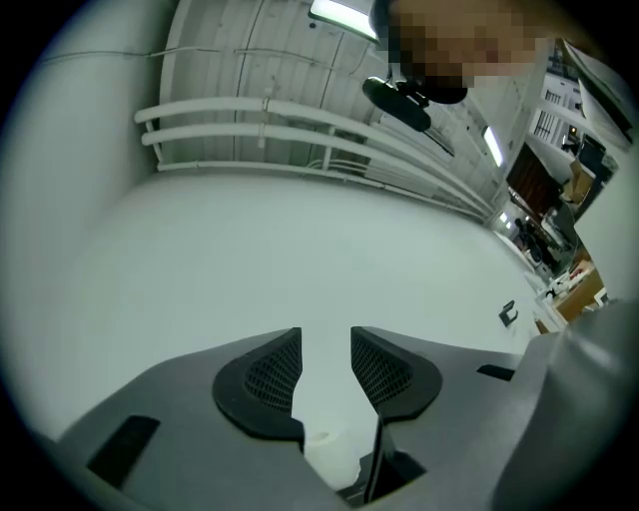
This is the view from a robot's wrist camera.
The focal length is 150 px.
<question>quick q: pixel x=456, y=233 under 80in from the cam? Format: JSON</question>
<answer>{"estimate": true}</answer>
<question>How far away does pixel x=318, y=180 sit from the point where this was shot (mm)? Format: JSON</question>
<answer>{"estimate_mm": 1180}</answer>
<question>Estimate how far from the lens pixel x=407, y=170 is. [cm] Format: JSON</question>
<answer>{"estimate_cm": 120.0}</answer>
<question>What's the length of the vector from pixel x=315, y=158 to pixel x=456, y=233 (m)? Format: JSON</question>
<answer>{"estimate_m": 1.608}</answer>
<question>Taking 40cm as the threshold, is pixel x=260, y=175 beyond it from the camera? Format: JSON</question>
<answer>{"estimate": true}</answer>
